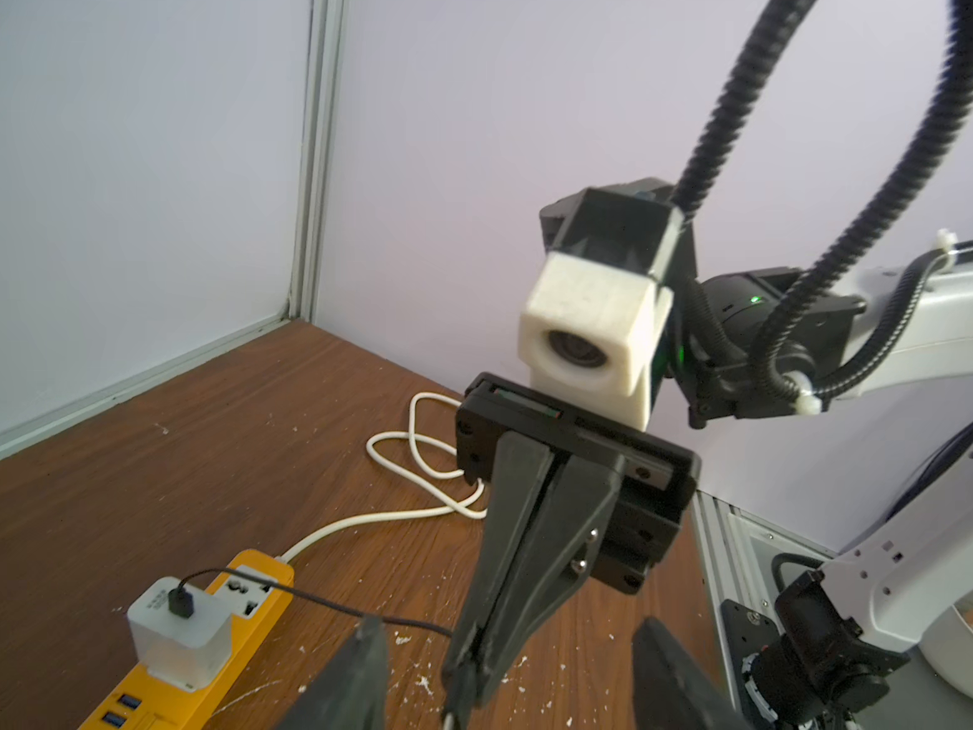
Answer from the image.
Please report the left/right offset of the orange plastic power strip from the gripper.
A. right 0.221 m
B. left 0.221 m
B
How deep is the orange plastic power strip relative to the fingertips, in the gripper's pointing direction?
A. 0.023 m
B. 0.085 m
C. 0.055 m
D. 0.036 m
B
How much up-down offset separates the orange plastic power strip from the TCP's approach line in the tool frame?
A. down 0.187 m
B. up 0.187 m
A
